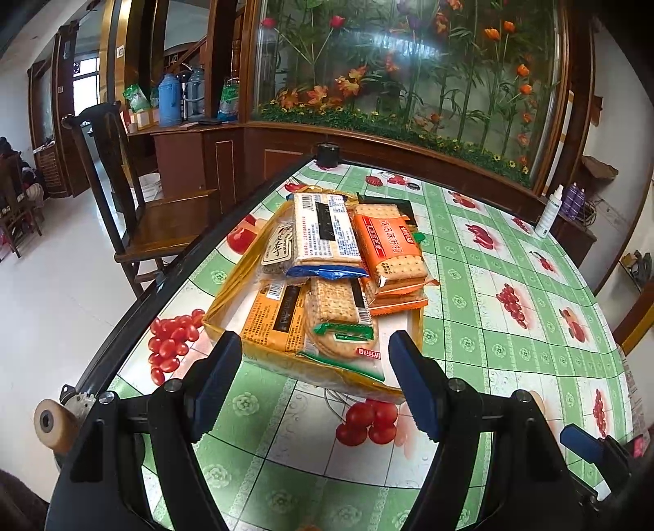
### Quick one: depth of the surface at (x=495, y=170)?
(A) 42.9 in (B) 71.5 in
(A)

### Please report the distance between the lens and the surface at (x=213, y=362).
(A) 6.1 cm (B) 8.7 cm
(B)

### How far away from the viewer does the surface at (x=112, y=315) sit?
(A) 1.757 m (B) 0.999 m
(B)

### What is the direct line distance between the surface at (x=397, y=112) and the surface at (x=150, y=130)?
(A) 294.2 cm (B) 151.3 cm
(B)

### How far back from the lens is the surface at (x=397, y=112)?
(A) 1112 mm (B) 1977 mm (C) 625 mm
(A)

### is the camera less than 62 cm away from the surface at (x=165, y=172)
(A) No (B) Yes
(A)

